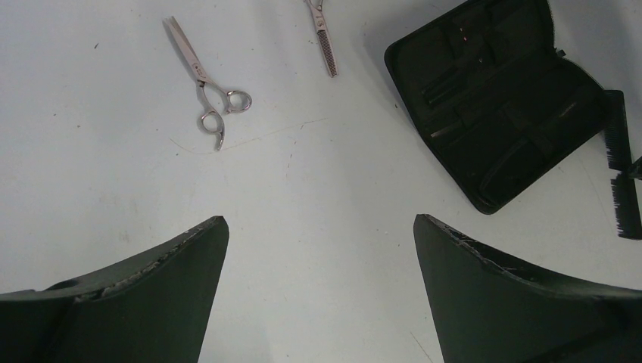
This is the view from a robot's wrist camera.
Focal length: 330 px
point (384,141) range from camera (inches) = 14.2
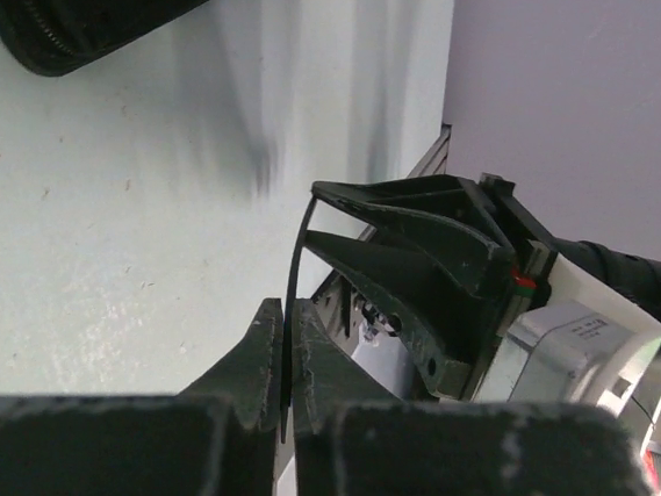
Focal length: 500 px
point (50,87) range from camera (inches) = 5.8
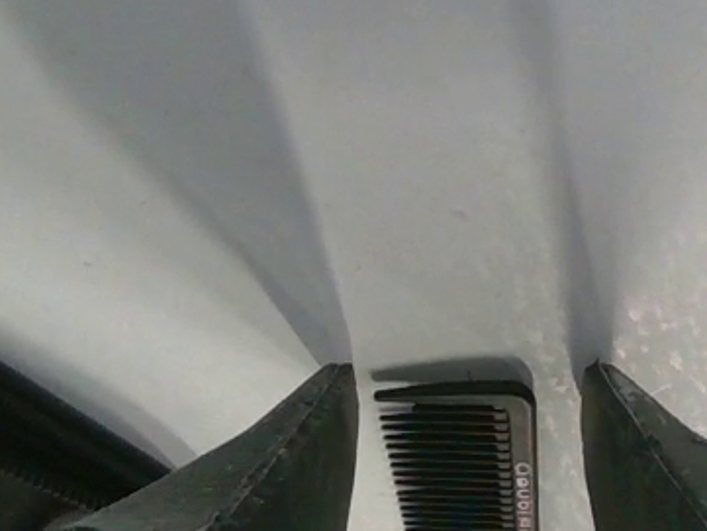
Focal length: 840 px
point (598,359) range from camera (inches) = 5.6
